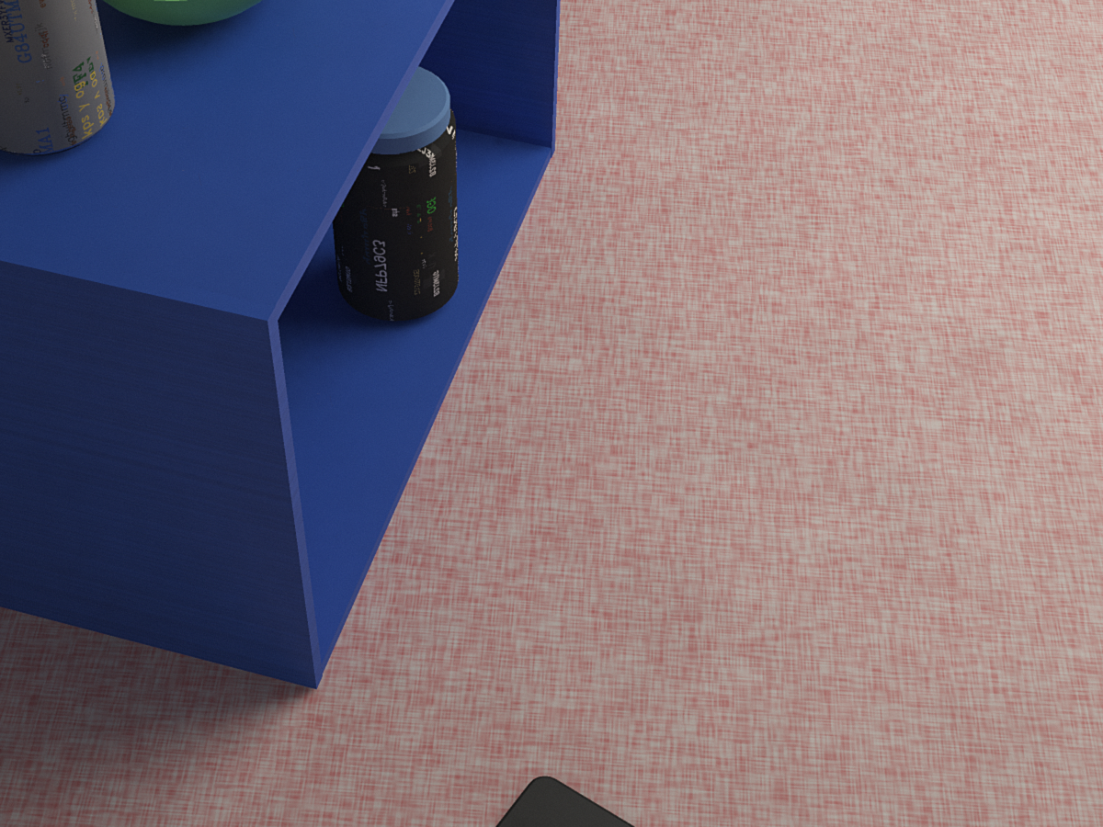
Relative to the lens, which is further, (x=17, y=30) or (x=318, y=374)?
(x=318, y=374)

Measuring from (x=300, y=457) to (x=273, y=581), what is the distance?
17.0cm

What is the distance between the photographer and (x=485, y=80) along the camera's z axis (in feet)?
3.888

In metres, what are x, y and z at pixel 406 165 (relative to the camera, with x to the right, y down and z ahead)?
(-0.082, -0.141, 0.997)

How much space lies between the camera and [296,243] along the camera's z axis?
0.751 meters

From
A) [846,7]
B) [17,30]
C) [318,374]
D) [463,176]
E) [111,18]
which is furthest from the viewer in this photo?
[846,7]

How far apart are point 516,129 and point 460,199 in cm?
7.3

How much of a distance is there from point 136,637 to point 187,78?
0.304 metres

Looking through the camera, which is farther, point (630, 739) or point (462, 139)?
point (462, 139)

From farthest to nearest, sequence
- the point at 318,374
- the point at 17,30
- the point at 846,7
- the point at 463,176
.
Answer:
the point at 846,7
the point at 463,176
the point at 318,374
the point at 17,30

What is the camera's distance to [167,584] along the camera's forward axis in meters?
0.889

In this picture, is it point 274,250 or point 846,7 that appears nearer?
point 274,250

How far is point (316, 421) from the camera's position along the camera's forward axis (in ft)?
3.405

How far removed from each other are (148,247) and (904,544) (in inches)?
18.64

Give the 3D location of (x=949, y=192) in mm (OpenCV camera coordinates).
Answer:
(274, -152, 1206)

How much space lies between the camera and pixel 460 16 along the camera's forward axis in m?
1.153

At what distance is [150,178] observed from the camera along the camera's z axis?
2.549ft

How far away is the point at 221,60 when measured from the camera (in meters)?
0.836

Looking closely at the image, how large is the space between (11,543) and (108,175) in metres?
0.228

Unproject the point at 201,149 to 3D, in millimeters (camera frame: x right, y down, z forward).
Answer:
(-158, -120, 791)

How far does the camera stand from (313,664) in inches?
35.71

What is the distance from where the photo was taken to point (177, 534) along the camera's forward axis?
853 millimetres

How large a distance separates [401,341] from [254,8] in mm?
275
